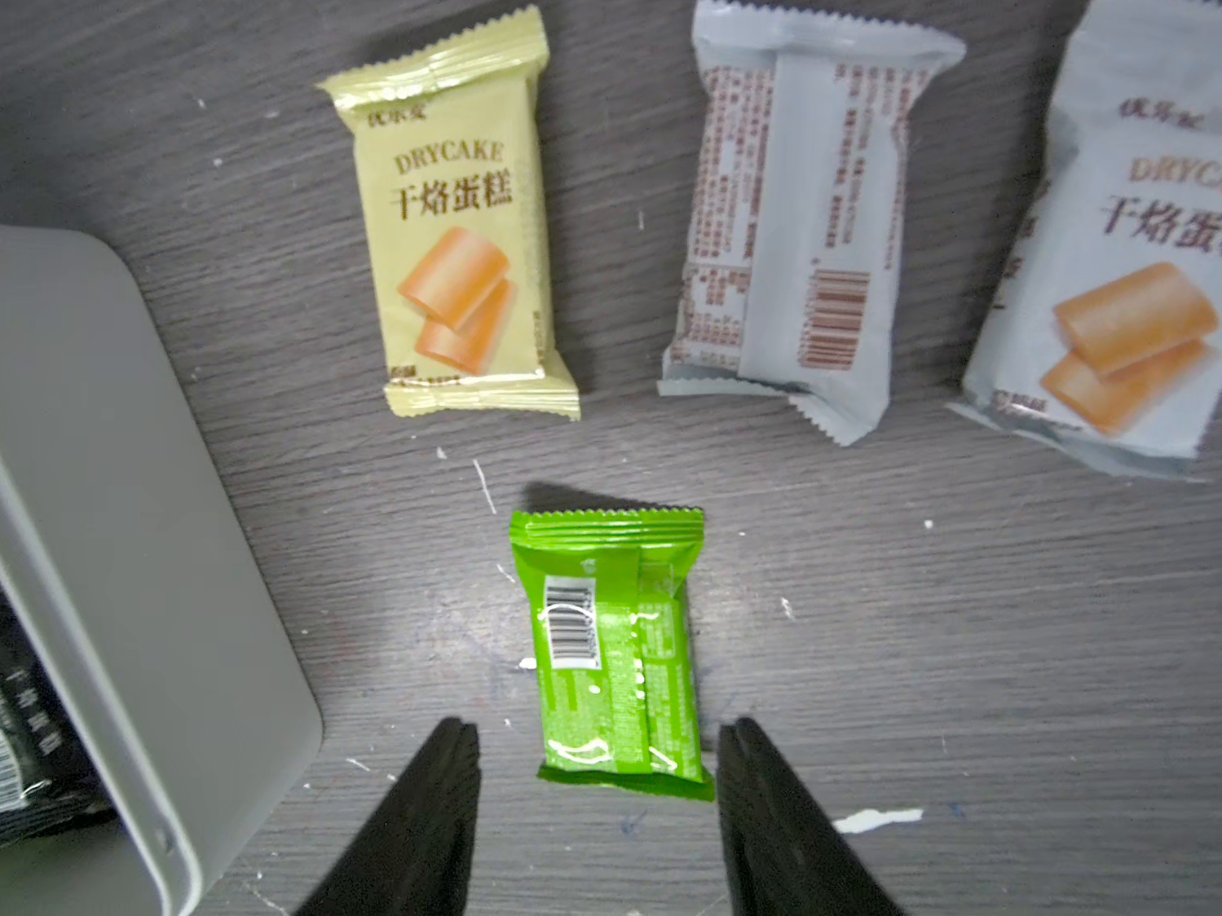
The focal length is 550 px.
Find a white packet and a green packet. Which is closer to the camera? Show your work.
White packet: at (812, 82), depth ≈ 11.3 cm
Green packet: at (600, 564), depth ≈ 15.3 cm
Comparison: 11.3 < 15.3
Closer: white packet
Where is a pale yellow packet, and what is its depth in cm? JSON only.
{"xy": [437, 112], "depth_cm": 12.9}
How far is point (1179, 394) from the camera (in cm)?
11.4
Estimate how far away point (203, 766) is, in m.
0.153
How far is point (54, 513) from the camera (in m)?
0.134
